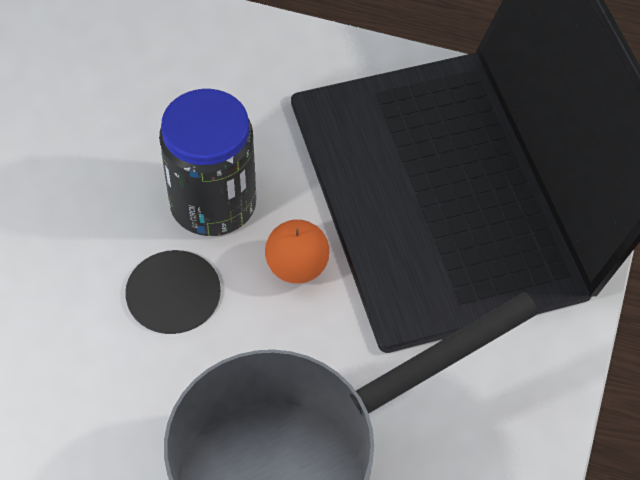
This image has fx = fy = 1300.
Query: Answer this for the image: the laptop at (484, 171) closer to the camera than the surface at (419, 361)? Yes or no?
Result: No
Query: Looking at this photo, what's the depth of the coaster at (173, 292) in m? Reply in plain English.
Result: The distance from the camera to the coaster at (173, 292) is 1.23 metres.
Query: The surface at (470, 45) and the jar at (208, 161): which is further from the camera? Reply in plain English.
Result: Between the surface at (470, 45) and the jar at (208, 161), the greater distance from the camera belongs to the surface at (470, 45).
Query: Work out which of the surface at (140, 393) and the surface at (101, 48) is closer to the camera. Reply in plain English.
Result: Comparing the surface at (140, 393) with the surface at (101, 48), the nearer to the camera is the surface at (140, 393).
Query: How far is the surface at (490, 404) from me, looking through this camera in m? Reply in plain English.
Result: In camera coordinates, the surface at (490, 404) has a depth of 1.17 metres.
